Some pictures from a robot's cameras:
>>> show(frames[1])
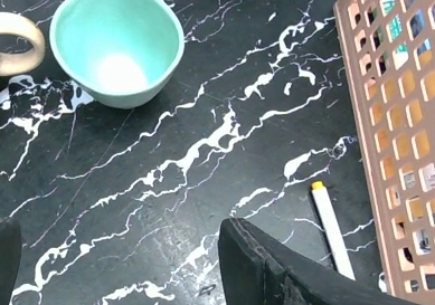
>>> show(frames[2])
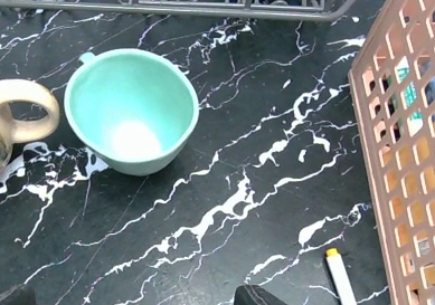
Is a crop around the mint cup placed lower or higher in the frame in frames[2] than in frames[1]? lower
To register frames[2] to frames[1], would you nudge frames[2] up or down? up
